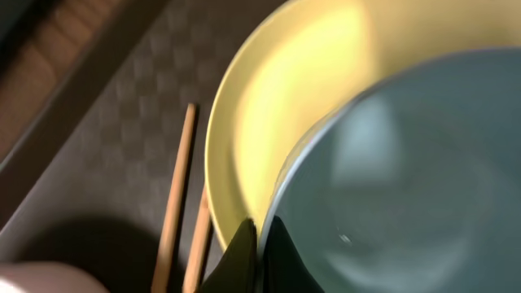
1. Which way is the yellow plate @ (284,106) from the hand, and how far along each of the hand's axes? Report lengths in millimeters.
The displacement from the fingertips to the yellow plate @ (284,106) in the end-effector frame is 14 millimeters right, 32 millimeters up and 65 millimeters forward.
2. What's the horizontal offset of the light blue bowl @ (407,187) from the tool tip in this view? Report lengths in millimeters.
The side-to-side move that centers the gripper on the light blue bowl @ (407,187) is 72 millimeters right.
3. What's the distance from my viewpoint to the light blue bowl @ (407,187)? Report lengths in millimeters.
The light blue bowl @ (407,187) has a depth from the camera of 127 millimeters.
